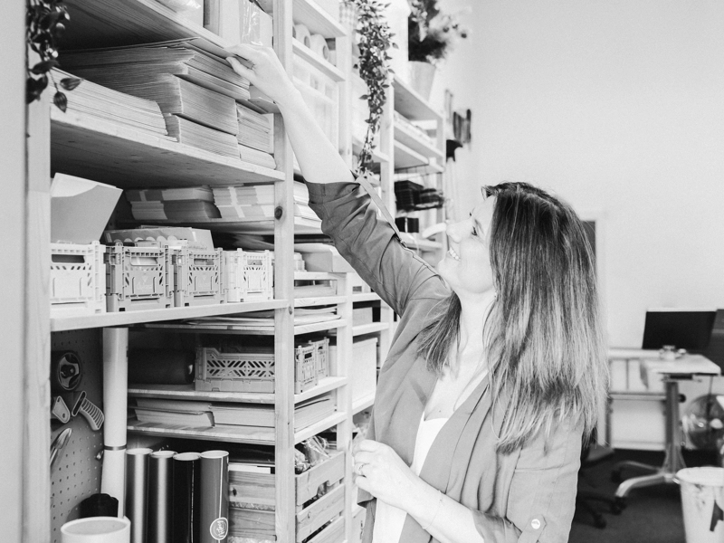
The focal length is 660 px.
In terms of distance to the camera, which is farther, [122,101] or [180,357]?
[180,357]

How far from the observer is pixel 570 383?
128 centimetres

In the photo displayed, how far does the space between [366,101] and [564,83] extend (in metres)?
4.11

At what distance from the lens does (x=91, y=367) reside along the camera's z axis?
1479 mm

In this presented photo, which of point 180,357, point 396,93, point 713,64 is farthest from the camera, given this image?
point 713,64

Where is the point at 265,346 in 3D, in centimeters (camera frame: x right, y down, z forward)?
(-28, 22, 190)

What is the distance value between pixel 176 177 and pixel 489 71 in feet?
17.0

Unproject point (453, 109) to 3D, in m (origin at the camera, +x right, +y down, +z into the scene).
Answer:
(0.70, -1.24, 5.01)

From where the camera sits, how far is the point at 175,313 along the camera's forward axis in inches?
46.0

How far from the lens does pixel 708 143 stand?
18.2ft

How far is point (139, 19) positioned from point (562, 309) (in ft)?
3.16

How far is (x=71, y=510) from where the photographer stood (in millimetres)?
1340

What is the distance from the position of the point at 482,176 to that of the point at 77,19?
5.26 metres

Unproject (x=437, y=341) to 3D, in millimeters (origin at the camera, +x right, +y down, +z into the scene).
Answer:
(172, 159, 1483)

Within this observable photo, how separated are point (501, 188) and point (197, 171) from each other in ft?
2.14

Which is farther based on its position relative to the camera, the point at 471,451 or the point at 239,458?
the point at 239,458

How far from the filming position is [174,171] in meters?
1.39

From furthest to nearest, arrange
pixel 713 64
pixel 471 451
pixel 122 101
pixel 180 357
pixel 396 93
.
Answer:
1. pixel 713 64
2. pixel 396 93
3. pixel 180 357
4. pixel 471 451
5. pixel 122 101

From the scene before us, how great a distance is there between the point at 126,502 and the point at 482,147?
5307 mm

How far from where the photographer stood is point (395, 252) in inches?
63.5

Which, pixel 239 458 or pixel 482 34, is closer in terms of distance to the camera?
pixel 239 458

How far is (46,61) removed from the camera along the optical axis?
2.70 feet

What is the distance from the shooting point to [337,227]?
156 centimetres
